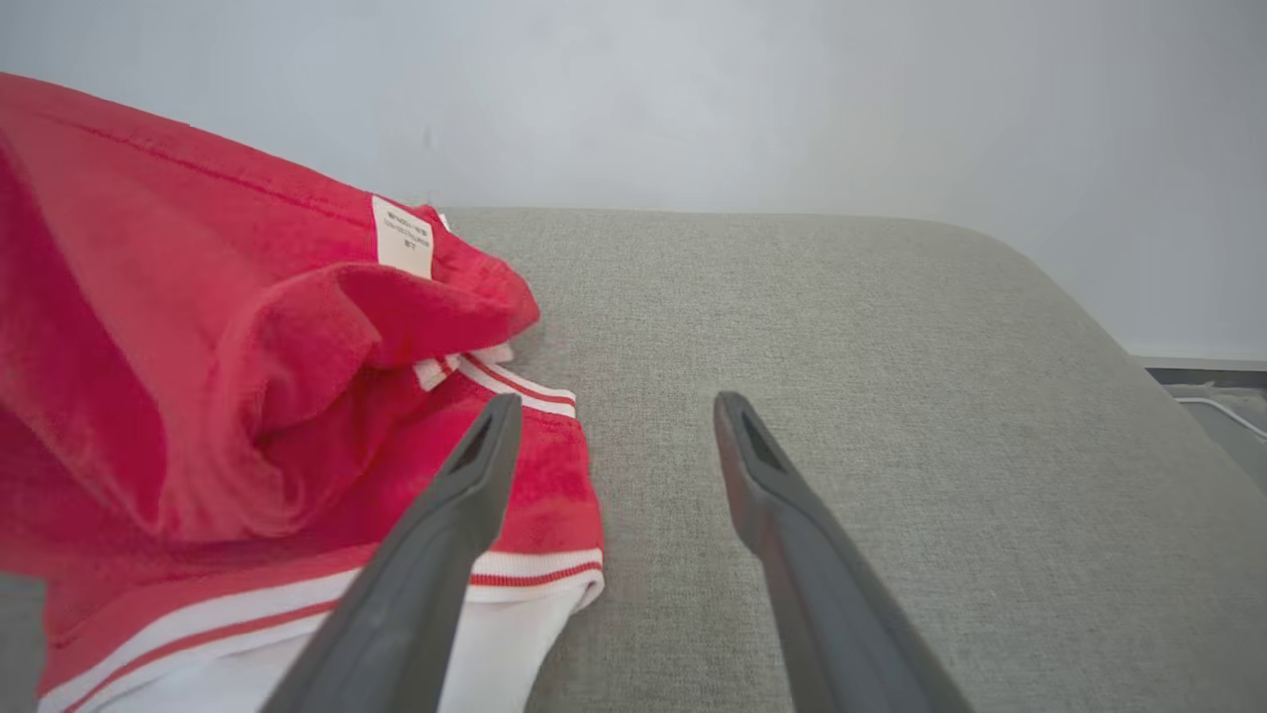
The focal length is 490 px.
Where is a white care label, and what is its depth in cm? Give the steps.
Position in the image: (407, 244)
Endpoints: (377, 239), (431, 233)
Span in the image = sqrt((431 - 377)^2 + (239 - 233)^2) = 54 px
Physical span: about 2.5 cm
Depth = focal length * physical span / span in the image = 490 * 2.5 / 54 = 22.7 cm
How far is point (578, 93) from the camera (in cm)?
47.4
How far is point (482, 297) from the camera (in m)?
0.206
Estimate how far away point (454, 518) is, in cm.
7.5
